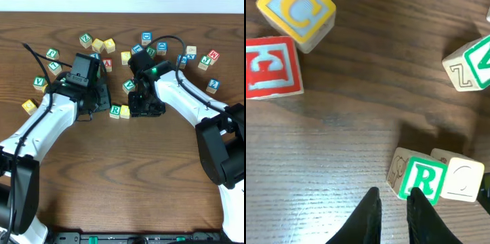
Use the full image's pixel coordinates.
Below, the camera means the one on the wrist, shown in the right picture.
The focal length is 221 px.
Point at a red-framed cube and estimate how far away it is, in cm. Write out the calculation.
Pixel: (268, 66)
Endpoints: (263, 37), (271, 97)
Size in pixels = sqrt((271 - 263)^2 + (97 - 37)^2) = 61 px
Physical size: about 3.1 cm
Distance = focal length * physical size / size in pixels = 221 * 3.1 / 61 = 11.2 cm
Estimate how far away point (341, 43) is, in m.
0.153
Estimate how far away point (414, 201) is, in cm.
8.0
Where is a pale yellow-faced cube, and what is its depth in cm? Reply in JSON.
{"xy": [464, 179], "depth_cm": 15.8}
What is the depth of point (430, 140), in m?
0.181
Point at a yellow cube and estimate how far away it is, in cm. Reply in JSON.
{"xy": [297, 16], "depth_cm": 11.7}
